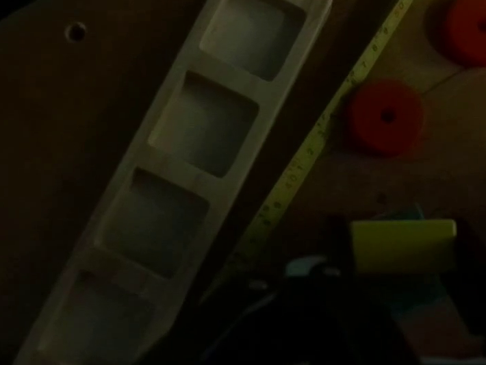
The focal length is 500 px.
If the only one of the yellow block seen at (405, 246) and the measuring tape left unmoved is the one nearest the lens, is the measuring tape left unmoved?
Answer: no
Suppose the robot is aiming for the yellow block seen at (405, 246) but is positioned above the measuring tape by mistake. To fix this, should it move left or right?
Answer: right
Which direction, right or left as seen by the camera, moves the yellow block seen at (405, 246) horizontally farther from the measuring tape?
Answer: right
